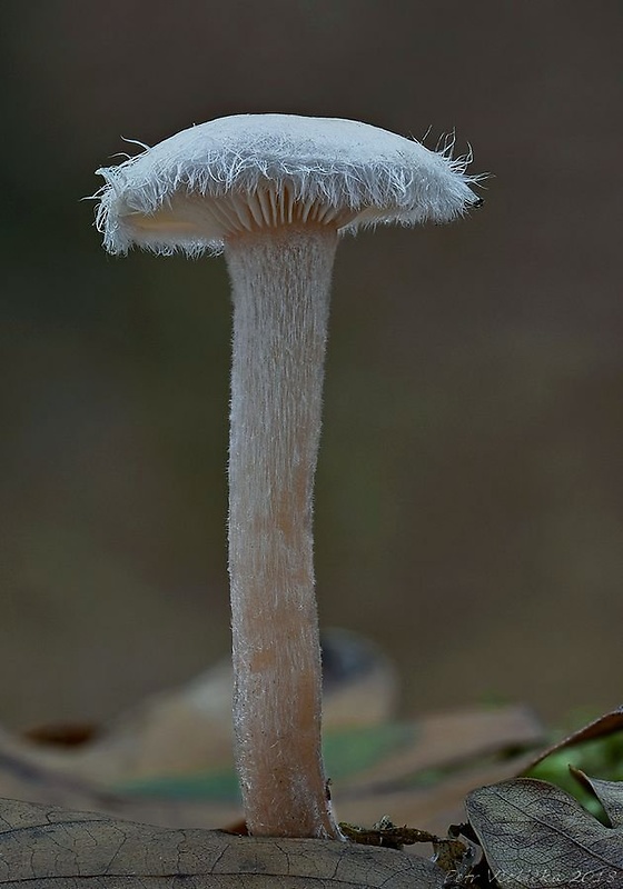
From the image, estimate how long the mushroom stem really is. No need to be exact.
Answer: 3 cm.
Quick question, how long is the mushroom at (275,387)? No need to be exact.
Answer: 4 cm.
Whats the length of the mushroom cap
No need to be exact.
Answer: 2 cm.
